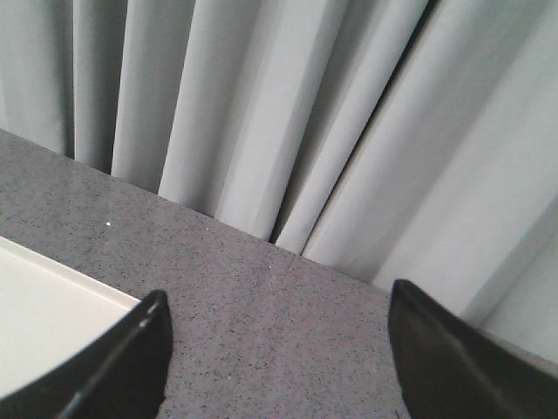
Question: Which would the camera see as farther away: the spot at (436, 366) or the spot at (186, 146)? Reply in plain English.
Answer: Given the spot at (436, 366) and the spot at (186, 146), the farther one from the lens is the spot at (186, 146).

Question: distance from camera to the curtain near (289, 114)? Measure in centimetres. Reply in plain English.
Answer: The estimated depth of the curtain near (289, 114) from the camera is 53.5 cm.

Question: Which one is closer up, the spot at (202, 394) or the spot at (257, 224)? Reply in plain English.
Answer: Between the spot at (257, 224) and the spot at (202, 394), the nearer to the camera turns out to be the spot at (202, 394).

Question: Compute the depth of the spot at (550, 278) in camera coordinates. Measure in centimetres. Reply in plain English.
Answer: The distance from the camera to the spot at (550, 278) comes out to 58.8 cm.

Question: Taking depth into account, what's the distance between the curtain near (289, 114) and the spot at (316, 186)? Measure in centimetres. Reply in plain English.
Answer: The segment joining the curtain near (289, 114) and the spot at (316, 186) has a length of 10.4 cm.

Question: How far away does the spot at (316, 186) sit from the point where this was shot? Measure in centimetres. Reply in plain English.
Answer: The spot at (316, 186) lies at roughly 57.6 cm from the camera.

